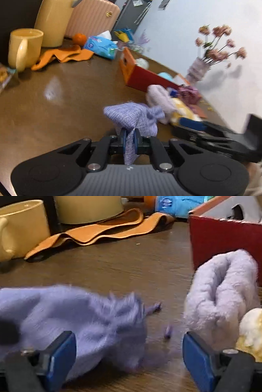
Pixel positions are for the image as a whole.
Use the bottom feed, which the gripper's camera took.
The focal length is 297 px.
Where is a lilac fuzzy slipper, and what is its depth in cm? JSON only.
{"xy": [221, 295], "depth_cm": 20.1}
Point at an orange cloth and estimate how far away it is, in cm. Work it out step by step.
Position in the image: (98, 234)
Edge pixels: (40, 242), (168, 215)
Size in pixels = sqrt((168 - 40)^2 + (242 - 215)^2) = 131 px
Actual size: about 22.5 cm
Distance = focal length * actual size / size in pixels = 297 * 22.5 / 131 = 51.0 cm
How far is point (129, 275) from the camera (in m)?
0.362
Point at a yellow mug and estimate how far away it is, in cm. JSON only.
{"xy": [20, 229], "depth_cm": 44.7}
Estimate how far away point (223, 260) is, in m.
0.244
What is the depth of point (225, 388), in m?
0.073
